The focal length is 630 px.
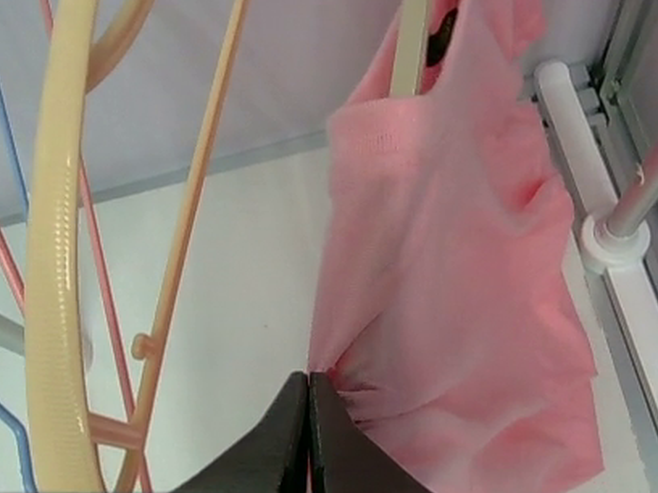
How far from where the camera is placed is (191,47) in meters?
0.52

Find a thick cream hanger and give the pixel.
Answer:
(60, 237)

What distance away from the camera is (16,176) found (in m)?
0.61

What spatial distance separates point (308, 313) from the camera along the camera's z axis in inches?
22.92

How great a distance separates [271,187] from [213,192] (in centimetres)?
6.1

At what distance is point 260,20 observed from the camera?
20.22 inches

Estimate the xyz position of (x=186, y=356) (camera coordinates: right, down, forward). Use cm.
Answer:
(-13.5, 10.4, 58.6)

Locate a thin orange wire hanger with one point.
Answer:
(192, 194)

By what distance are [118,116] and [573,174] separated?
0.42 meters

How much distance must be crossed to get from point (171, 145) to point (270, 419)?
56.4 cm

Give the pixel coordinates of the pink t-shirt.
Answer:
(455, 285)

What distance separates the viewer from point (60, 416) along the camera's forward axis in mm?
169

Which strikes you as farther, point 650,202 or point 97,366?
point 97,366

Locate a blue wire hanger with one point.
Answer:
(10, 140)

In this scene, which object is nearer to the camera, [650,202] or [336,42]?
[650,202]

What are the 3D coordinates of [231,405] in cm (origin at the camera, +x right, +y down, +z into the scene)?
(-8.9, 14.4, 56.0)

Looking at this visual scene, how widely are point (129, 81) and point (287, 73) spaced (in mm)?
136

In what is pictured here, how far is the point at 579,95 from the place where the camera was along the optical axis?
627 millimetres

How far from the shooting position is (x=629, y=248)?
53.7cm

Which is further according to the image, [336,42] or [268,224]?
[268,224]

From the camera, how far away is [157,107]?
1.908 ft
